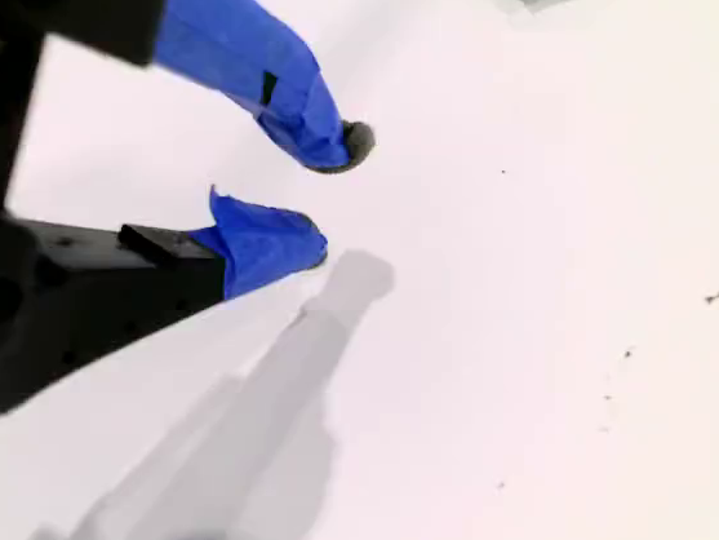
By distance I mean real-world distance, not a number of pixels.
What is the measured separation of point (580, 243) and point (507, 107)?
65mm

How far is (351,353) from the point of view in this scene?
0.150 m

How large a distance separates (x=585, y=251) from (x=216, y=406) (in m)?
0.109

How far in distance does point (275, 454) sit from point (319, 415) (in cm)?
1.5

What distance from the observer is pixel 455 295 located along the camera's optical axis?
0.149 m

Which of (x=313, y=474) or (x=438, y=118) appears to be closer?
(x=313, y=474)

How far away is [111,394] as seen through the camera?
17.0 cm

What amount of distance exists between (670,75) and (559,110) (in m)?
0.032

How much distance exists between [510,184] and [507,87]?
0.155 feet

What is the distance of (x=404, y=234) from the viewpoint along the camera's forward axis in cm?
16.7

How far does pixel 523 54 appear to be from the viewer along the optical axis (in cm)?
19.6

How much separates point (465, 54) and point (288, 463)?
0.165 meters

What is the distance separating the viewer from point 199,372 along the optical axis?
16.3 cm

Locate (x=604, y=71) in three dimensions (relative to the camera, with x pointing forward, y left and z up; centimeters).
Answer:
(17.8, -7.8, 7.0)

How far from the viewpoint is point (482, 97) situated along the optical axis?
0.624ft

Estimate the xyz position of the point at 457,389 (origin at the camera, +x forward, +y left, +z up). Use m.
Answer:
(0.135, -0.024, -0.032)

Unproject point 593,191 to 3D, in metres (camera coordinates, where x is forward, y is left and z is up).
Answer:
(0.153, -0.065, 0.024)

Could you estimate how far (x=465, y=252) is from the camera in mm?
156

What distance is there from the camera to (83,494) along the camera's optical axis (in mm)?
156
